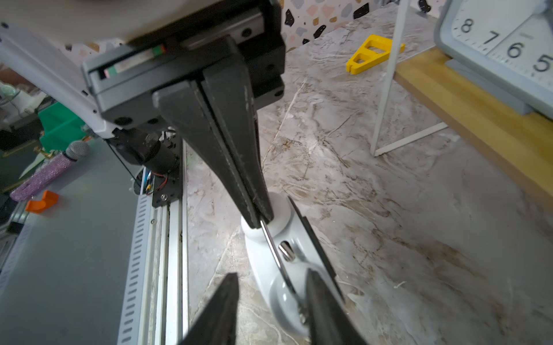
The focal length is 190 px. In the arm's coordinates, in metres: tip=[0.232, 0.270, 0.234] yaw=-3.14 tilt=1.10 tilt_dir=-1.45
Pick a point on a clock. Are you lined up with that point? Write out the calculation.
Clock: at (496, 35)
Going straight down, the gripper lands at: (281, 287)
Offset right in the image ~ 0.195 m
Offset up in the image ~ 0.176 m
Image right, in the arm's axes = (cos(yaw), sin(yaw)) = (cos(-3.14), sin(-3.14)) = (-1.000, -0.002)
Image up, in the arm's axes = (-sin(yaw), cos(yaw)) = (0.002, -1.000)
Move = offset right * image right + offset up * image up = 0.195 * (-1.000, -0.002) + 0.176 * (0.002, -1.000) = (-0.195, -0.176) m
New position = tip + move = (0.232, 0.270) + (-0.195, -0.176) = (0.037, 0.094) m
Distance to move = sqrt((-0.195)**2 + (-0.176)**2) = 0.263 m
Lined up (within 0.02 m)? 0.263 >= 0.02, so no
